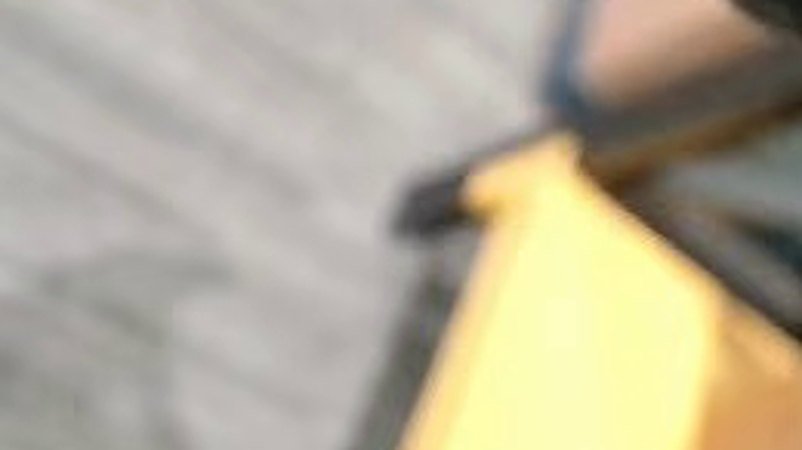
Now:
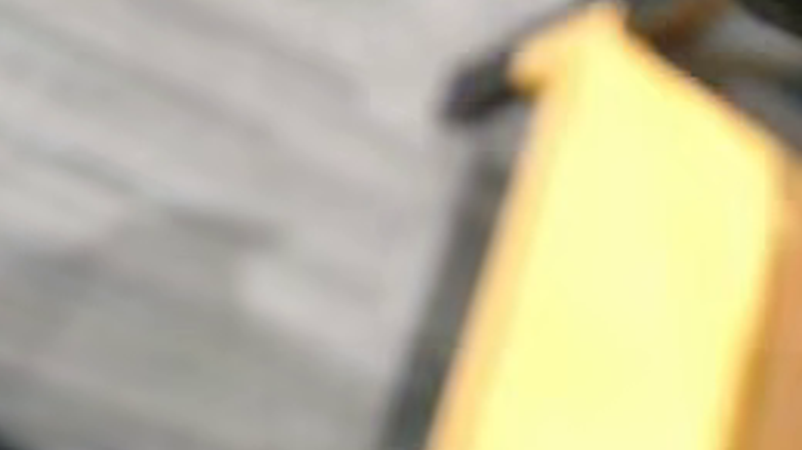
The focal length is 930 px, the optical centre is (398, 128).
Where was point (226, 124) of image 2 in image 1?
[175, 226]
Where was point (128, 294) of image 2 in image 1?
[54, 396]
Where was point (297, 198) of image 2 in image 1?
[240, 306]
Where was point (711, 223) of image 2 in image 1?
[647, 372]
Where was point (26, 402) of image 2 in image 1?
out of view
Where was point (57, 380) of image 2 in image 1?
out of view
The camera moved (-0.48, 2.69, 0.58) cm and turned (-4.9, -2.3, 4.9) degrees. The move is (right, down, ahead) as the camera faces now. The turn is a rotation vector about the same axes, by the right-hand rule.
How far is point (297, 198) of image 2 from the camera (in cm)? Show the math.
In image 1: (240, 306)
Lens distortion: small
With the camera's turn undone = (240, 306) rotated by (4.9, 2.3, -4.9) degrees = (292, 235)
Disparity in y = 235 - 198 = 37 px
Pixels from centre = 235 - 128 = 107 px
Depth = (focal length * move down - pixels from centre * move ahead) / disparity = (930 * 2.69 - 107 * 0.58) / 37 = (2501.7 - 62.06) / 37 = 2439.64 / 37 = 65.9 cm
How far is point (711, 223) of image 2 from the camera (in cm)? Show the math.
In image 1: (647, 372)
Lens distortion: small
With the camera's turn undone = (647, 372) rotated by (4.9, 2.3, -4.9) degrees = (699, 268)
Disparity in y = 268 - 223 = 45 px
Pixels from centre = 268 - 128 = 140 px
Depth = (focal length * move down - pixels from centre * move ahead) / disparity = (930 * 2.69 - 140 * 0.58) / 45 = (2501.7 - 81.2) / 45 = 2420.5 / 45 = 53.8 cm
